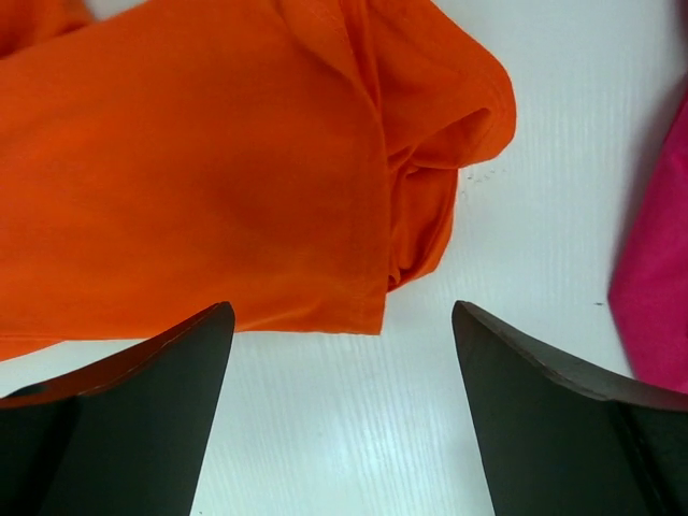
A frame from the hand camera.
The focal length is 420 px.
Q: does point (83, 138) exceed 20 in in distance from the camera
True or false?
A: false
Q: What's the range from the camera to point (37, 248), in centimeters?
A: 20.3 cm
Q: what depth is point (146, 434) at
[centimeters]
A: 8.6 cm
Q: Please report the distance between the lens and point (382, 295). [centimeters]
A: 21.5 cm
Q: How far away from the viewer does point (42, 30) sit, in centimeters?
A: 18.9 cm
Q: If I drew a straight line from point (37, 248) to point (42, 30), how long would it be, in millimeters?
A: 100 mm
